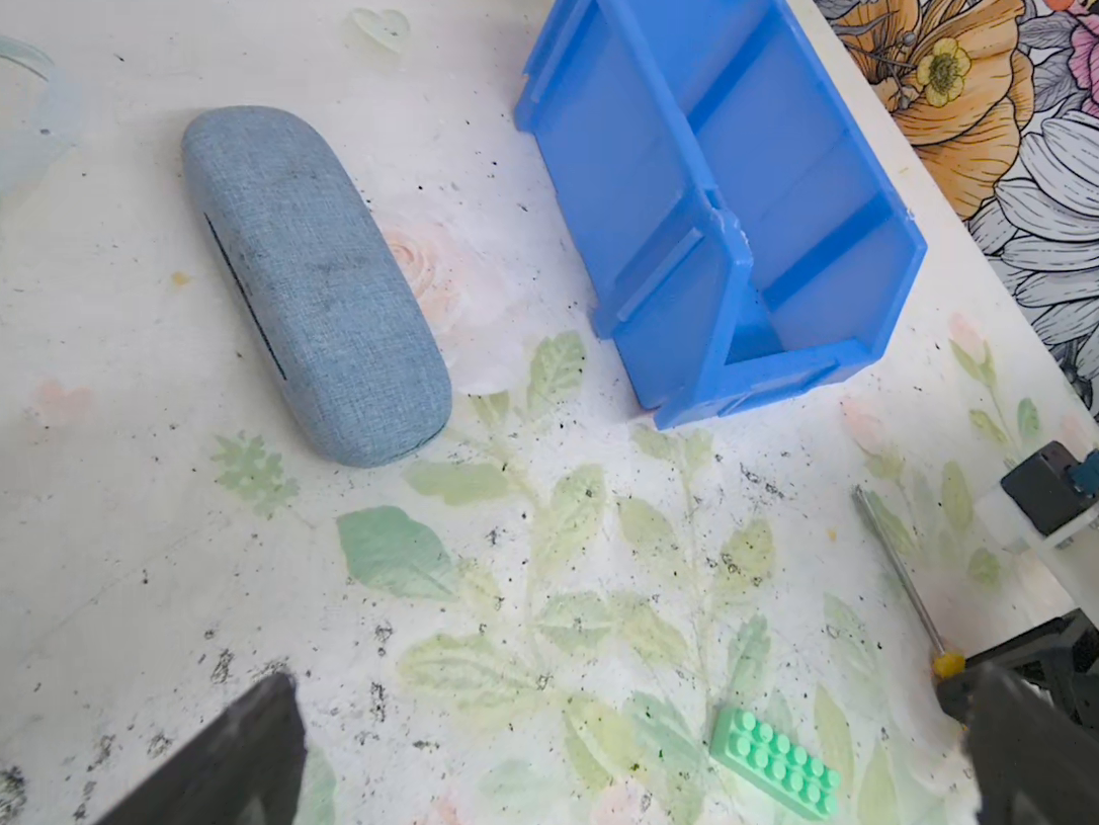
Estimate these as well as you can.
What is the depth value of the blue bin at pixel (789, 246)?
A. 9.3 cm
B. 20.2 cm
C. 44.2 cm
C. 44.2 cm

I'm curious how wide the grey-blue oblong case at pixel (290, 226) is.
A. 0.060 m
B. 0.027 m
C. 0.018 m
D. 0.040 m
A. 0.060 m

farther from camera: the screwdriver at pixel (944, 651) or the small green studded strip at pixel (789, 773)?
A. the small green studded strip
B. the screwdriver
B. the screwdriver

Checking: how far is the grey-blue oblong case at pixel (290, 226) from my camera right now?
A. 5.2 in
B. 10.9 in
B. 10.9 in

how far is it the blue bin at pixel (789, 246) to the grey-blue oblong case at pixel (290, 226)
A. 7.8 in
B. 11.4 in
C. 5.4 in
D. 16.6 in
B. 11.4 in

